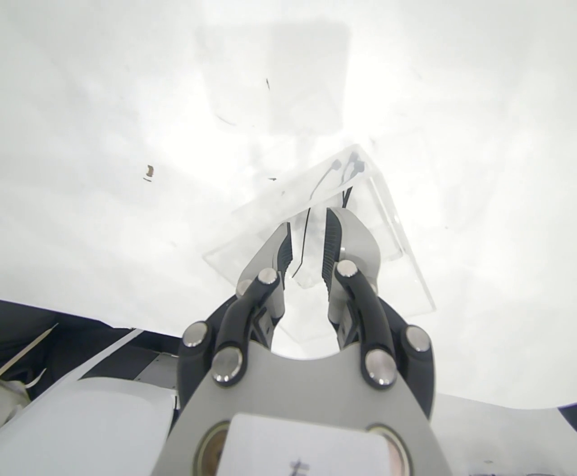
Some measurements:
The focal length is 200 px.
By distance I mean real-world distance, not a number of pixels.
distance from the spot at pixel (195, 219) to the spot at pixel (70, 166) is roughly 3.1 in
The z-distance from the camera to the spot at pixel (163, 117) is 4.2 in.
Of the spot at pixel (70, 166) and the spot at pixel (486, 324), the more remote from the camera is the spot at pixel (486, 324).
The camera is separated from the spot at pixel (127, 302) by 7.9 in.
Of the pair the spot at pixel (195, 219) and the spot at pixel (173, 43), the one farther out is the spot at pixel (195, 219).
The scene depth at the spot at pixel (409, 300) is 6.7 in.
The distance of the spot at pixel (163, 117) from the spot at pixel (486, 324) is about 11.3 in.
